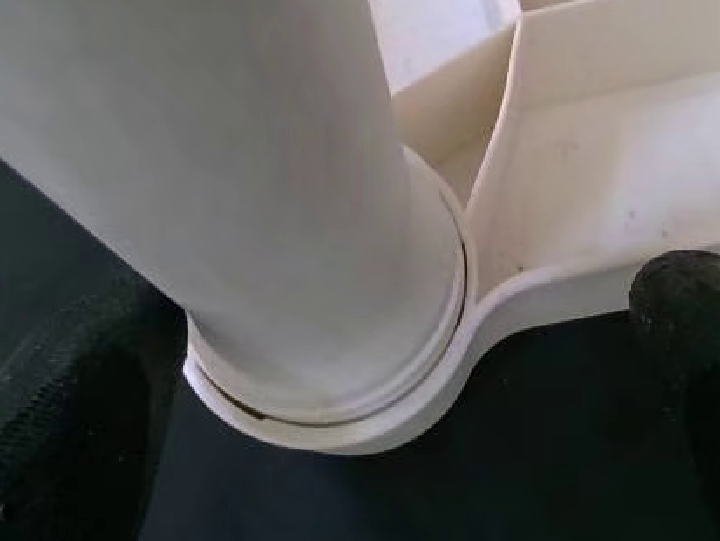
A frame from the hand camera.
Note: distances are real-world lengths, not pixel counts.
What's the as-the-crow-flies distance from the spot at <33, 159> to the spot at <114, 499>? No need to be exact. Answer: 36 mm.
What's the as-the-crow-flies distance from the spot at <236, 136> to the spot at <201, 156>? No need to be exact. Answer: 4 mm.
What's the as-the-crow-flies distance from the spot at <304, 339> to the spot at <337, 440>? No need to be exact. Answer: 23 mm.
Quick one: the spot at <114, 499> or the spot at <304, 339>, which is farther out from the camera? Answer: The spot at <304, 339>.
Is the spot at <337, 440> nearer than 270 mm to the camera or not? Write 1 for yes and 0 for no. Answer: 1
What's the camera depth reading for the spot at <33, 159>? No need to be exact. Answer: 64 mm.
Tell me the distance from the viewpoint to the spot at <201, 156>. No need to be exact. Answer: 62 mm.
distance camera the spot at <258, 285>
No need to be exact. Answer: 83 mm.
